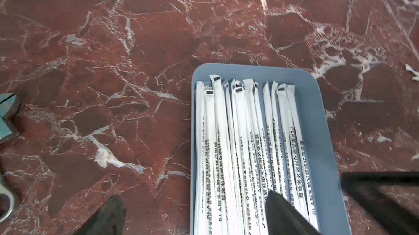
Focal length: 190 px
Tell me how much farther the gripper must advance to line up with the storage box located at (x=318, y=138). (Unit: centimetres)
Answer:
Approximately 14 centimetres.
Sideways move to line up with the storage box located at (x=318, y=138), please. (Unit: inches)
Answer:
Right 7 inches.
